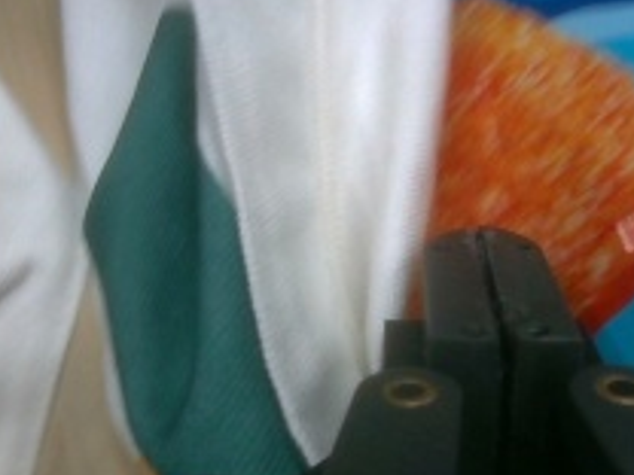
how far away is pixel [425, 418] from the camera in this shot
65 mm.
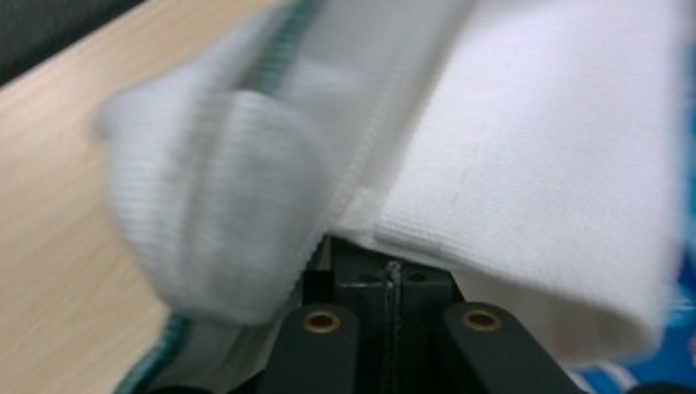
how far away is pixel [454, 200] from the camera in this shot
95 mm.
